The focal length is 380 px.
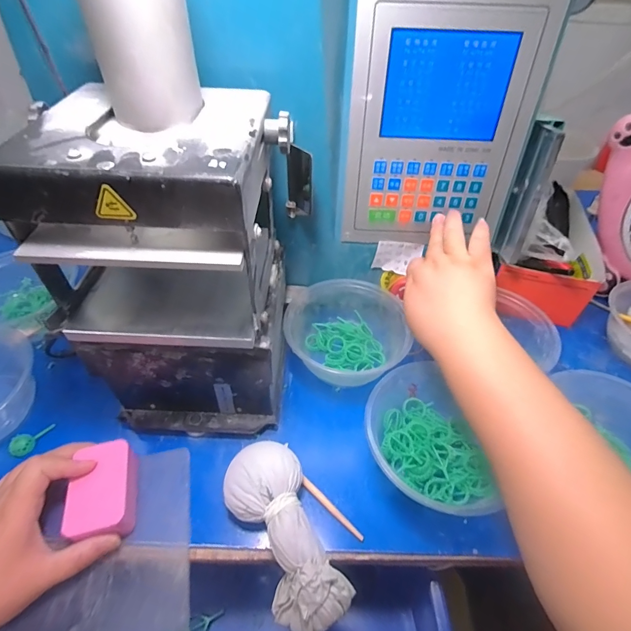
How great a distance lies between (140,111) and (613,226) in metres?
0.536

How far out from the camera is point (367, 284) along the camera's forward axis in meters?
0.464

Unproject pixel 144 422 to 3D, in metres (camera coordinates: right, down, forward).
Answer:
(-0.169, 0.105, 0.378)

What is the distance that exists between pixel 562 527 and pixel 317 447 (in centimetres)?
20.7

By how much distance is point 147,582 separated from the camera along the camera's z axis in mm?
294

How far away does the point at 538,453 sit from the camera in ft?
0.763

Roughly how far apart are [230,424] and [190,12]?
0.339m

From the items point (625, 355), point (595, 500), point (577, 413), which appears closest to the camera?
point (595, 500)

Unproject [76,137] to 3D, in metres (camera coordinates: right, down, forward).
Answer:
(-0.139, -0.103, 0.223)

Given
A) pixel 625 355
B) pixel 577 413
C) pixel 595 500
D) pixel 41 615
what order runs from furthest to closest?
pixel 625 355 > pixel 41 615 > pixel 577 413 > pixel 595 500

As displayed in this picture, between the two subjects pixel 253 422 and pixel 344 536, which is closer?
pixel 344 536

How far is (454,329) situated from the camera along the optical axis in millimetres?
291

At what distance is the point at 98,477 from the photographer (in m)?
0.314

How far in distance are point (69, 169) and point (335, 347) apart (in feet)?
1.019

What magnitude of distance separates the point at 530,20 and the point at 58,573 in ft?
1.807

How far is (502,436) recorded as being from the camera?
0.247 meters

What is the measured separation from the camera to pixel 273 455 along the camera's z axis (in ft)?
1.066

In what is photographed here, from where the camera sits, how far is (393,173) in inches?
14.78

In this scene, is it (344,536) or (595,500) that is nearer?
(595,500)

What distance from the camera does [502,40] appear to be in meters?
0.312

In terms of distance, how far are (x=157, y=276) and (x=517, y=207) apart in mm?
367

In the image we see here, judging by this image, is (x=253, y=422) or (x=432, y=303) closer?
(x=432, y=303)

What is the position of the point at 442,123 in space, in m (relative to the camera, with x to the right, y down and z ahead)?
(0.116, -0.175, 0.351)
